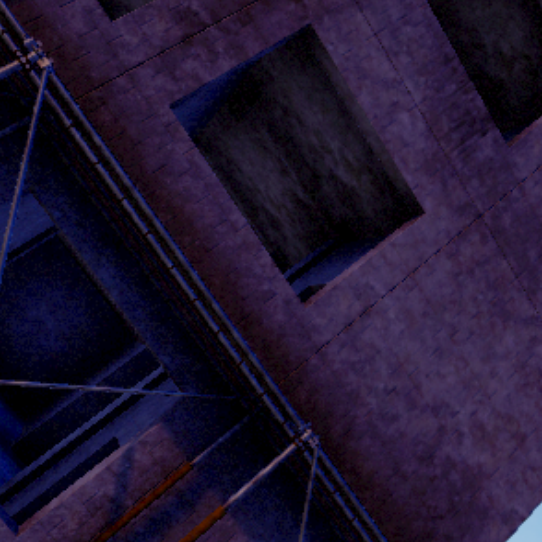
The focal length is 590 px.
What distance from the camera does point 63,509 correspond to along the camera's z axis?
6414 millimetres

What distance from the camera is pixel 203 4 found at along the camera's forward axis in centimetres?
719

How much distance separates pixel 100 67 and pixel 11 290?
1234 cm

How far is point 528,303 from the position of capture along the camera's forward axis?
28.0 ft

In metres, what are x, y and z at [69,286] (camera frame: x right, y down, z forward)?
(-5.92, 0.51, 17.94)

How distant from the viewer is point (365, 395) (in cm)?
762

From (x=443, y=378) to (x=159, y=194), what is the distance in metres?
4.50

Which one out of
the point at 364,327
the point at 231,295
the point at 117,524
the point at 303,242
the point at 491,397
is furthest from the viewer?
the point at 303,242

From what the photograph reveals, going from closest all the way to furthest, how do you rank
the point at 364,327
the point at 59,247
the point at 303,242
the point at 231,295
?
the point at 231,295 → the point at 364,327 → the point at 303,242 → the point at 59,247

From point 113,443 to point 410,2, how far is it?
7788mm

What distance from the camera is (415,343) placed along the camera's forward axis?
7.89m

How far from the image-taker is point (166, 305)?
6870mm

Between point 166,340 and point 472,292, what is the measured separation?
432cm

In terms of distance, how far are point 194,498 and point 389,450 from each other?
103 inches

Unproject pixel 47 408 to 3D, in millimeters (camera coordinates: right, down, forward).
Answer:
(-6121, 3834, 16659)

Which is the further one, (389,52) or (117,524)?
(389,52)

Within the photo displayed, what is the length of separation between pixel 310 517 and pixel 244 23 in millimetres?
6172

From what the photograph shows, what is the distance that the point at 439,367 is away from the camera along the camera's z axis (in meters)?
7.99

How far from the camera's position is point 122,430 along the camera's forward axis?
9.28 meters

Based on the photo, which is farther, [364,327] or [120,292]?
[364,327]

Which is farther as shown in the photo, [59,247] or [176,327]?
[59,247]

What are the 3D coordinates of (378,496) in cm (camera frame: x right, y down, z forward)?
(144, 298, 760)

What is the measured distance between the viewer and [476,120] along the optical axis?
839 cm
